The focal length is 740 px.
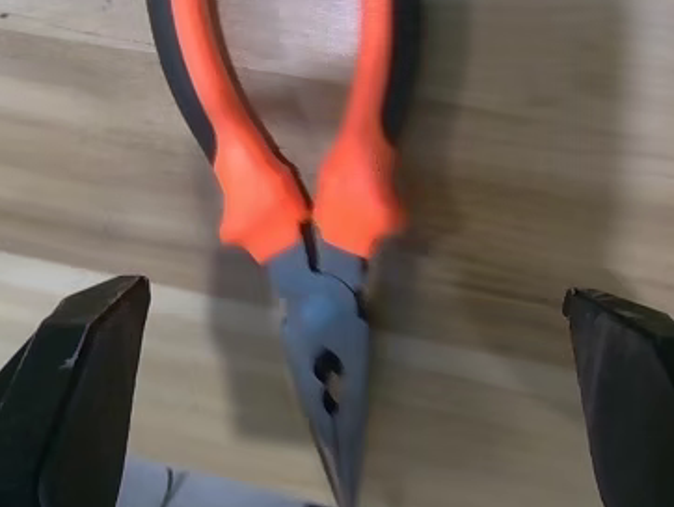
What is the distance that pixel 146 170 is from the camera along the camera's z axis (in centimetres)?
18.3

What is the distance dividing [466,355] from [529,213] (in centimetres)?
3.7

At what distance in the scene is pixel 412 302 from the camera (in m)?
0.180

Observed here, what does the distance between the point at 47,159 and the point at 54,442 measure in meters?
0.123

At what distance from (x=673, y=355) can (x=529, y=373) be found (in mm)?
80

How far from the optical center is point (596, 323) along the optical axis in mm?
121

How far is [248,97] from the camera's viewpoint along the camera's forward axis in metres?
0.175

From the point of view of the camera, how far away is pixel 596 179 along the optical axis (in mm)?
168

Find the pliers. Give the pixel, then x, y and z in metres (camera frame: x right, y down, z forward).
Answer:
(356, 191), at (0.004, -0.013, 0.160)

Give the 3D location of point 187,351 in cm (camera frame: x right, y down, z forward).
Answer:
(-4.0, 2.6, 19.3)

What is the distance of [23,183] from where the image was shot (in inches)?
7.45

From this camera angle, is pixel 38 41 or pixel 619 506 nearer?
pixel 619 506

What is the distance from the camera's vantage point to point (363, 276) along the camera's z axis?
0.547 ft

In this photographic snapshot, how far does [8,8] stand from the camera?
0.179 meters

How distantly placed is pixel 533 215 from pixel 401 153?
0.109 ft

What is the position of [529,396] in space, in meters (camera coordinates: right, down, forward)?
(0.047, 0.035, 0.181)

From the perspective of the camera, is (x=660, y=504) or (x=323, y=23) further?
(x=323, y=23)
